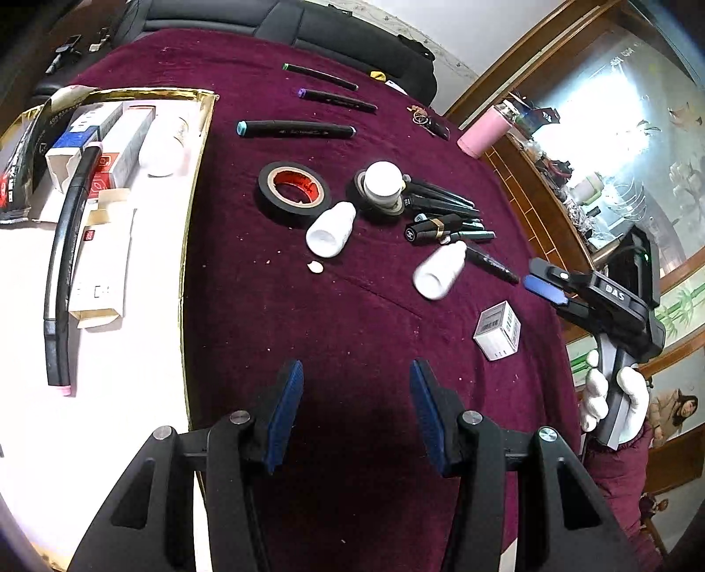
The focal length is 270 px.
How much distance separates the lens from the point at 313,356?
0.160m

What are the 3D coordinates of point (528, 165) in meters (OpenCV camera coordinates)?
(0.757, -0.574, 0.891)

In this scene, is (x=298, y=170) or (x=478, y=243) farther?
(x=478, y=243)

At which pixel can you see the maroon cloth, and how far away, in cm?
(352, 317), 18.7 cm

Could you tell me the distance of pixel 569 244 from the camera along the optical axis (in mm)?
774

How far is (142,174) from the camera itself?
0.135 metres

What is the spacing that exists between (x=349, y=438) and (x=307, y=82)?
18.36 inches

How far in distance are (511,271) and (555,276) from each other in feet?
0.491

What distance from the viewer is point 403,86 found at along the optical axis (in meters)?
1.143

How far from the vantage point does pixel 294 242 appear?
18.8cm

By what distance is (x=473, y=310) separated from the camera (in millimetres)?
269

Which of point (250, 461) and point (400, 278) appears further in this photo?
point (400, 278)

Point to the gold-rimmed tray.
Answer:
[191,175]

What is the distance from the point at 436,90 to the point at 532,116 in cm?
64.2

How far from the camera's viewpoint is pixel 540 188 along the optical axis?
33.49 inches

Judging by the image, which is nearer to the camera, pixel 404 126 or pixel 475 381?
pixel 475 381

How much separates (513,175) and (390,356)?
1188mm

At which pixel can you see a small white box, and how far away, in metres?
[496, 325], 0.227 metres

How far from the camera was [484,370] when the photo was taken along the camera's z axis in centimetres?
23.8

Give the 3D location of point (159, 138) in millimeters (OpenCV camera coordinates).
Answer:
(-131, -107, 124)
